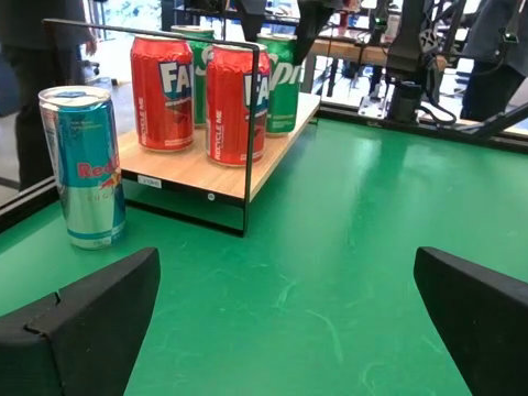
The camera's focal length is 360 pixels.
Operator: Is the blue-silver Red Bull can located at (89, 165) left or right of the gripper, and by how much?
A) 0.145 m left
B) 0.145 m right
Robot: A) 0.145 m left
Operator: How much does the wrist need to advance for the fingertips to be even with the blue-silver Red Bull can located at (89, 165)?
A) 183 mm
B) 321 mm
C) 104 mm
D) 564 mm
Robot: A) 183 mm
